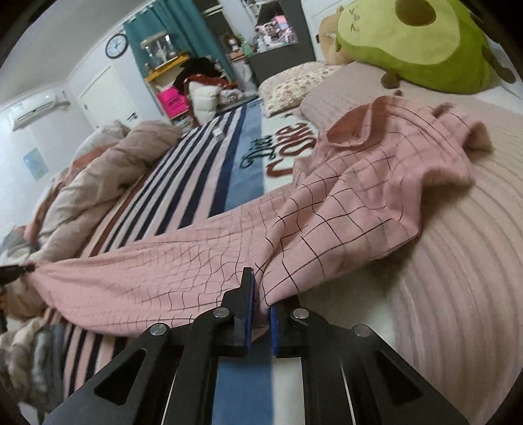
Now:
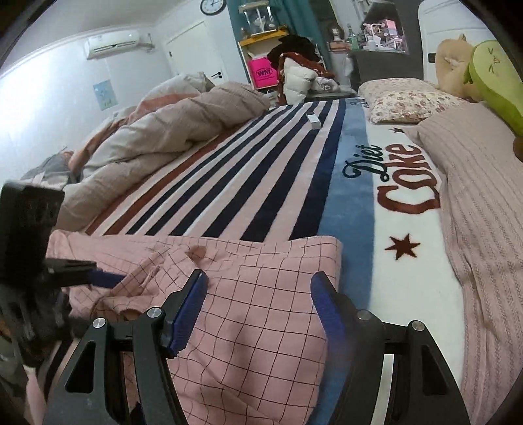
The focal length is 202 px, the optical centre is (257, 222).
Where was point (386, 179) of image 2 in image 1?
[274, 157]
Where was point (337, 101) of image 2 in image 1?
[240, 109]
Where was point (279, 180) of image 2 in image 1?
[194, 191]
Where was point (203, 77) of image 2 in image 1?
[118, 125]
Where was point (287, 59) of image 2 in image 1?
[191, 83]
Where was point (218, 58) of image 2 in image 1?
[129, 99]
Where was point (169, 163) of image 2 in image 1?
[110, 211]
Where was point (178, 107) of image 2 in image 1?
[104, 159]
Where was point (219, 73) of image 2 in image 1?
[134, 113]
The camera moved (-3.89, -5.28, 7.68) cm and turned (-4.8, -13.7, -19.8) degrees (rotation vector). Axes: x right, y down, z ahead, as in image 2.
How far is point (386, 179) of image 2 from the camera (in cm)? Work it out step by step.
Same point in image 1: (274, 157)
Lens distortion: too large to triangulate
Depth: about 25.7 cm
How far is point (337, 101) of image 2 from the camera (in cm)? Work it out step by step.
Same point in image 1: (240, 109)
Lens distortion: too large to triangulate
Depth: about 77.0 cm
